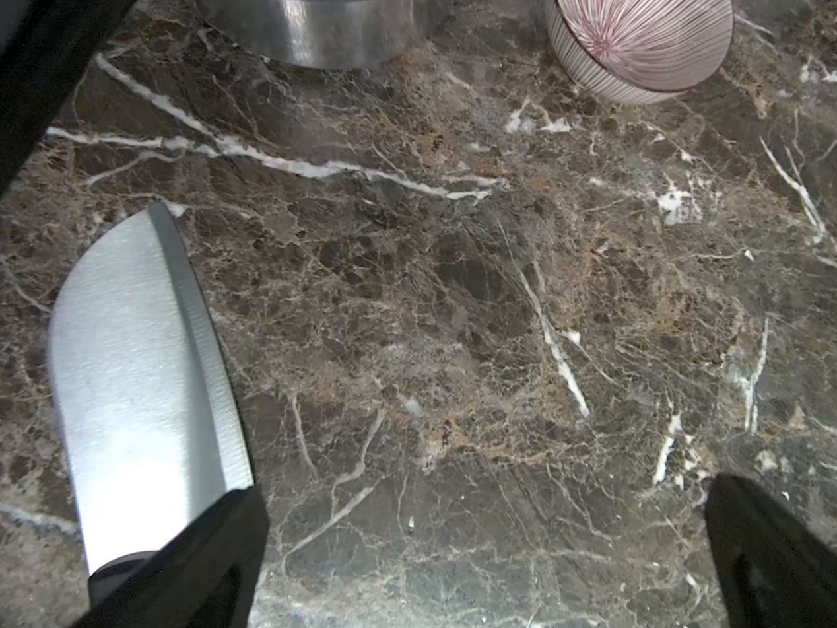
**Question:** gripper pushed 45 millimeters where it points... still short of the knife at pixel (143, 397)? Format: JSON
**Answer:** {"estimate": true}

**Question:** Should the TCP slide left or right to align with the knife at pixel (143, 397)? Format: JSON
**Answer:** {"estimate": "left"}

